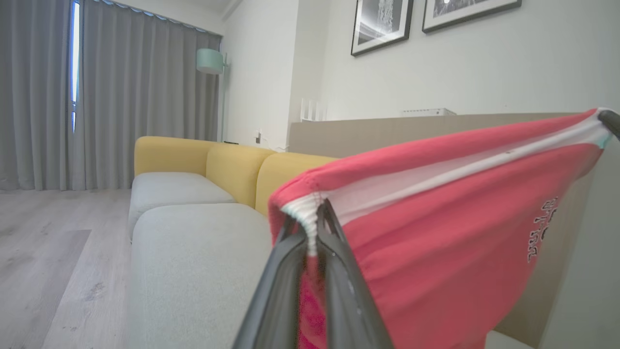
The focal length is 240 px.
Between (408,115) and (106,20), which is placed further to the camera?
(106,20)

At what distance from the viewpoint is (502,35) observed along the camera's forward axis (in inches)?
35.88

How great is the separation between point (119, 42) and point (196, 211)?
2681 mm

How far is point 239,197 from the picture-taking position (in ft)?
5.207

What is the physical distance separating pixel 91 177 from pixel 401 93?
10.563ft

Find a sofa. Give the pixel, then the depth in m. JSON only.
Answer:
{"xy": [193, 262], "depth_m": 0.658}

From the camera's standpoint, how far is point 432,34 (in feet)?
3.732

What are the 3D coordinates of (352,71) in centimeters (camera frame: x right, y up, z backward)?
(28.5, 75.5, -156.5)

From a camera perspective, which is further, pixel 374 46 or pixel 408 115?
pixel 374 46

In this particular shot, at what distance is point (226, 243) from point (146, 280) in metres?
0.242

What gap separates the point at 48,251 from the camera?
1.230 meters

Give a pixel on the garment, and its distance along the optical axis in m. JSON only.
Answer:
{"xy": [436, 232], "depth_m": 0.137}

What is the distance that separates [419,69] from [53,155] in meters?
3.425

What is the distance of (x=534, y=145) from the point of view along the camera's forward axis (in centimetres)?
15.4

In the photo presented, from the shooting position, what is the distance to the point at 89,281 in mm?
1049

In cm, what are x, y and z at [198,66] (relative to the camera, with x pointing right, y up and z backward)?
(-124.4, 133.2, -261.2)

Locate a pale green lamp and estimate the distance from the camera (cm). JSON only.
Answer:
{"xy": [210, 60], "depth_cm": 258.3}

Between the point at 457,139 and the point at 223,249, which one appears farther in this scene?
the point at 223,249

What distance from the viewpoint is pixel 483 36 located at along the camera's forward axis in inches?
38.00

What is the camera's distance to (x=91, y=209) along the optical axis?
6.429 ft
